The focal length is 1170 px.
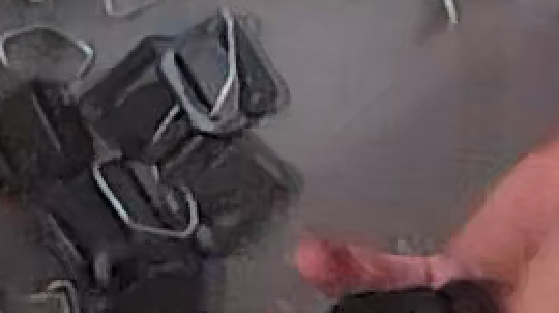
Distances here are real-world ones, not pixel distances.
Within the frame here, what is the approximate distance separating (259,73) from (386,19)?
0.049 metres

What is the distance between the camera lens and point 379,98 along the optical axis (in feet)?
1.328

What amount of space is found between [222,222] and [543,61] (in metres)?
0.126

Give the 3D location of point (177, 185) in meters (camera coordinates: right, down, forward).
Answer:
(-0.034, 0.010, 0.390)

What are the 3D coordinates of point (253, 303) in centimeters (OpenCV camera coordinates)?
(-0.9, 4.8, 38.6)

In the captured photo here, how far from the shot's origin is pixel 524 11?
0.412 m

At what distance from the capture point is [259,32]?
40.4cm

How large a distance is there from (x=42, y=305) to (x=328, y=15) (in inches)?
5.47

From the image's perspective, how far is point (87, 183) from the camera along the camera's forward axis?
0.391m

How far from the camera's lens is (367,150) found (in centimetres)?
40.0

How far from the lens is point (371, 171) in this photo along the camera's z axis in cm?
39.8

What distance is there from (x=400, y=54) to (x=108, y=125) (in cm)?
10.4

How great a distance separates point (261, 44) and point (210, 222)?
0.212 ft

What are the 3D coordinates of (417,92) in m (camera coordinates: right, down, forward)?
(0.048, -0.022, 0.406)

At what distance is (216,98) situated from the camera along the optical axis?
0.392m

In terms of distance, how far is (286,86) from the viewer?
0.402 m

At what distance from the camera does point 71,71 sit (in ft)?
1.302

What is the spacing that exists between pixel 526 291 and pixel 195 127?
0.480 ft
